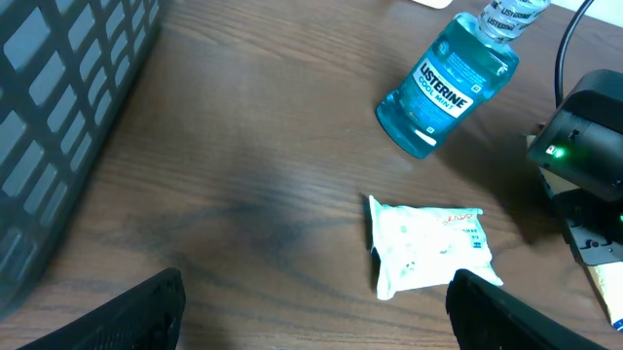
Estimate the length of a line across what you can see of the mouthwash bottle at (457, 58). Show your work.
Physical size ≈ 6.7 cm
Endpoints: (435, 39), (497, 92)
Size in pixels = √((497 − 435)² + (92 − 39)²) = 82 px
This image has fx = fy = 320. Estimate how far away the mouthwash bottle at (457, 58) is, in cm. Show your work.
Depth = focal length × physical size ÷ size in pixels = 320 × 6.7 ÷ 82 = 26.1 cm
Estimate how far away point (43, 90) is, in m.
0.143
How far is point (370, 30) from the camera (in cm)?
42.7
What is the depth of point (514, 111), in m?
0.434
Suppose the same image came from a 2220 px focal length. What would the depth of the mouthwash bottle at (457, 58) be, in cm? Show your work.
Depth = focal length × physical size ÷ size in pixels = 2220 × 6.7 ÷ 82 = 181.4 cm
